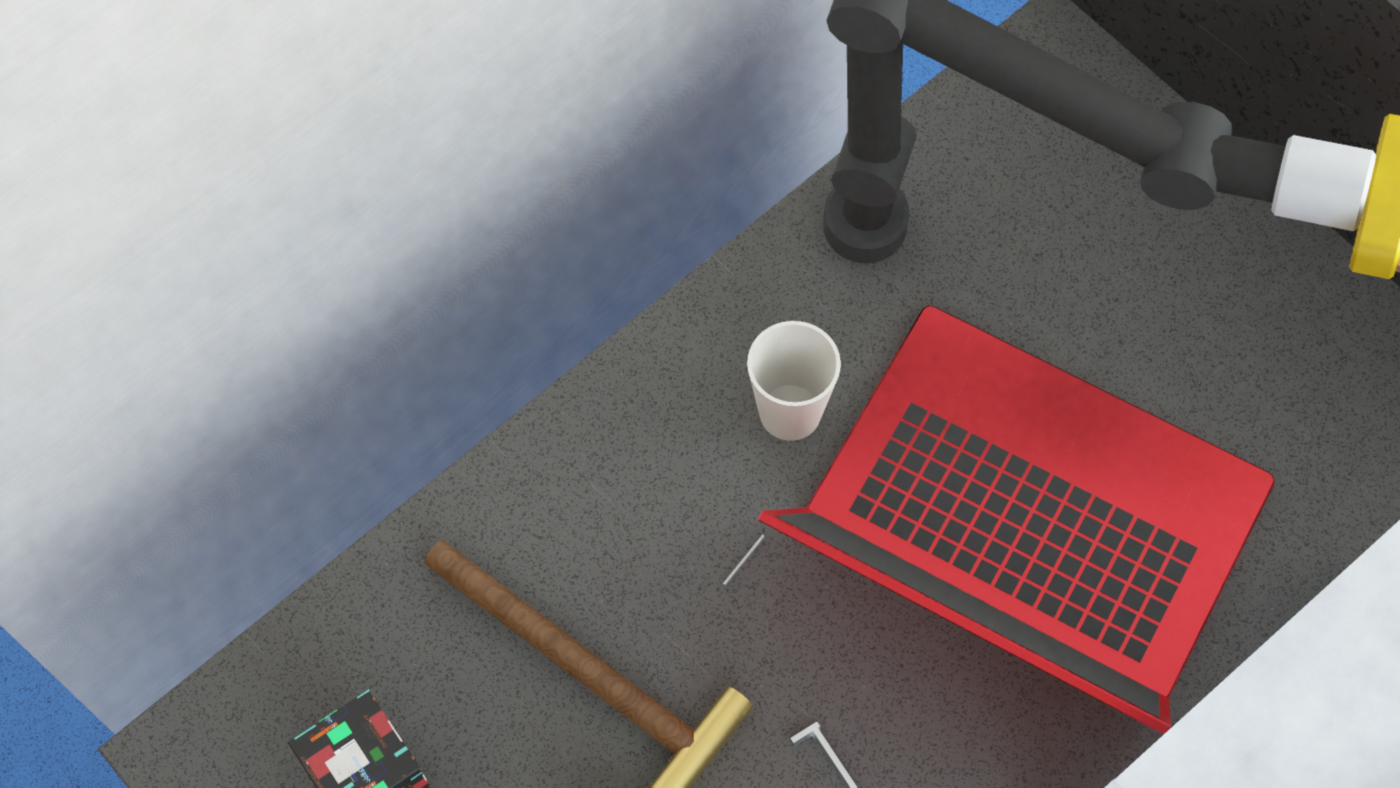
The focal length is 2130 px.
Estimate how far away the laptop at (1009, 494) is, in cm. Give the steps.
Actual span ~ 32.6 cm
Opposite edges: (860, 415), (1215, 603)
Span in the image = sqrt((1215 - 860)**2 + (603 - 415)**2) = 402 px
Distance from the camera = focal length * actual span / span in the image = 2130 * 32.6 / 402 = 172.7 cm
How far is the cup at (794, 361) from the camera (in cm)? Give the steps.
Actual span ~ 9.7 cm
Opposite edges: (766, 429), (810, 324)
Span in the image = sqrt((810 - 766)**2 + (429 - 324)**2) = 114 px
Distance from the camera = focal length * actual span / span in the image = 2130 * 9.7 / 114 = 181.2 cm
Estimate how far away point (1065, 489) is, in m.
1.757
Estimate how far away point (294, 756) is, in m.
1.688
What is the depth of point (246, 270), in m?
1.795
